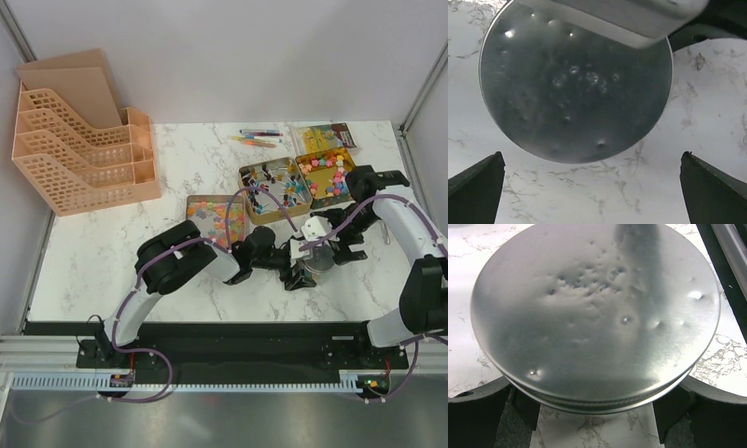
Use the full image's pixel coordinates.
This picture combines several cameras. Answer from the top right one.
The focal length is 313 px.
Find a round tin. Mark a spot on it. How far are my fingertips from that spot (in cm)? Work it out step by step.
Where the fingertips would meet: at (590, 167), depth ≈ 14.9 cm
Round tin: at (575, 83), depth ≈ 13.4 cm
Ahead = object depth − fingertip depth = 13.4 − 14.9 = -1.5 cm
Right of the fingertips ≈ -0.6 cm
Down from the fingertips ≈ -3.8 cm
Distance = √(ahead² + right² + down²) = √((-1.5)² + (-0.6)² + (-3.8)²) = 4.1 cm
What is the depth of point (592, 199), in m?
0.28
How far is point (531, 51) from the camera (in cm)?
12.8
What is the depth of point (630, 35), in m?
0.07
